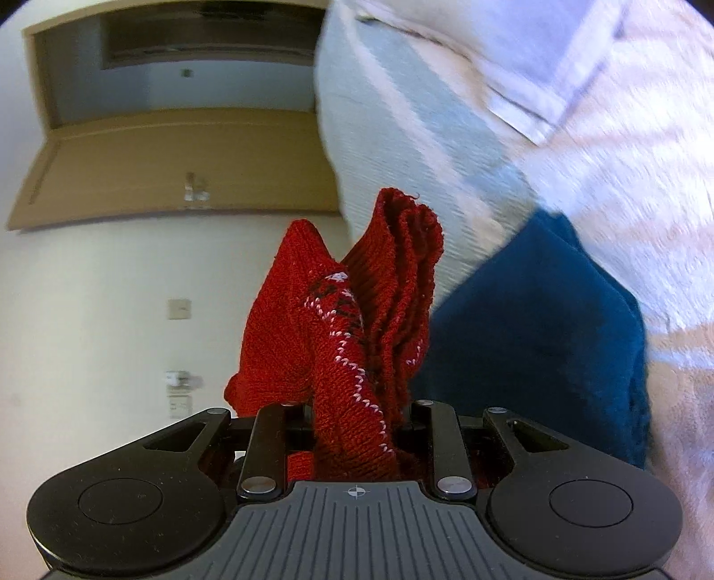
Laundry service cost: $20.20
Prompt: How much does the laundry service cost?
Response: The laundry service costs $20.20.

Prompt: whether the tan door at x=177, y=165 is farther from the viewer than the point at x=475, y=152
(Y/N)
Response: Y

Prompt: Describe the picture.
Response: A black gripper holds a red knitted fabric item above a bed with a dark blue folded cloth, with a wall and an open cabinet to the left.

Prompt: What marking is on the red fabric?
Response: White zigzag stitching

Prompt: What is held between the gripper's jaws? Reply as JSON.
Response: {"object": "red knitted cloth"}

